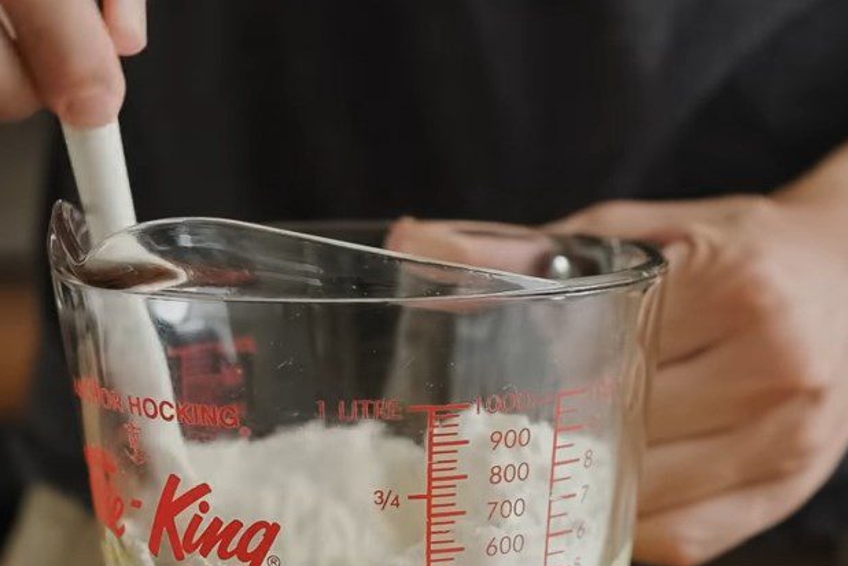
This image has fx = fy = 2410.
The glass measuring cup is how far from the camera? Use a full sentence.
In camera coordinates, the glass measuring cup has a depth of 557 mm.
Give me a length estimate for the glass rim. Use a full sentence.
The longest measurement of the glass rim is around 144 mm.
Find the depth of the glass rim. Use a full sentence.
The glass rim is at a depth of 547 mm.
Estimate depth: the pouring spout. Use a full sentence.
The camera is separated from the pouring spout by 592 mm.
